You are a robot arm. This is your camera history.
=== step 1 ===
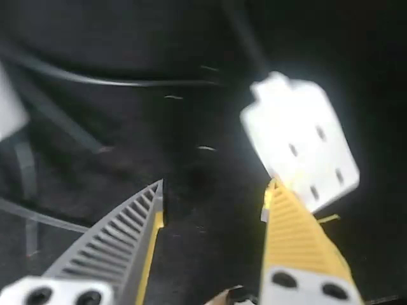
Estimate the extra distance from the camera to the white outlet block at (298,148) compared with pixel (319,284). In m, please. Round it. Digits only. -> 0.05
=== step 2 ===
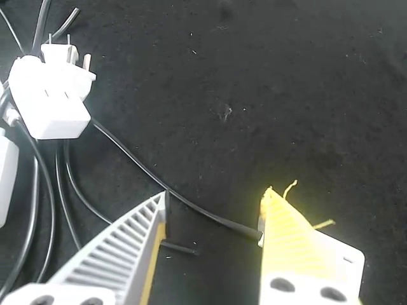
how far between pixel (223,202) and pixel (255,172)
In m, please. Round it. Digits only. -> 0.03
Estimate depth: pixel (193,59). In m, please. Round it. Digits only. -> 0.24
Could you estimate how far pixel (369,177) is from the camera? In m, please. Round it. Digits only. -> 0.22
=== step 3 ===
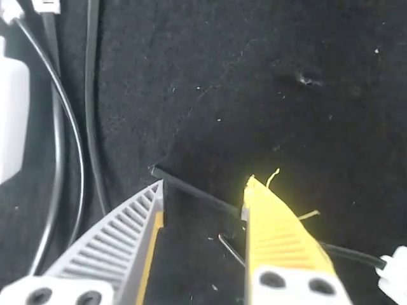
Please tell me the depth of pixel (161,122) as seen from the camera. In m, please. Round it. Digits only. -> 0.14
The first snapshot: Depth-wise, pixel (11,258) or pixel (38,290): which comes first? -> pixel (38,290)
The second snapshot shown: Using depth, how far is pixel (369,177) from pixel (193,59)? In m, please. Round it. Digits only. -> 0.17
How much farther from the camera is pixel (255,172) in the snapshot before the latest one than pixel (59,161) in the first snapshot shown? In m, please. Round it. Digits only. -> 0.07
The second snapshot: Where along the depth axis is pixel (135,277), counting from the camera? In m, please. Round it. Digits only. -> 0.08
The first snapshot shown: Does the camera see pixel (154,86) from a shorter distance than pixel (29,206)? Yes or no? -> Yes.
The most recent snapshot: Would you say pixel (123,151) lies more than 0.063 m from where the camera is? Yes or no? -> Yes.
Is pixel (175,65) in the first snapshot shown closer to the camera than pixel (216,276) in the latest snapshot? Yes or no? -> Yes.
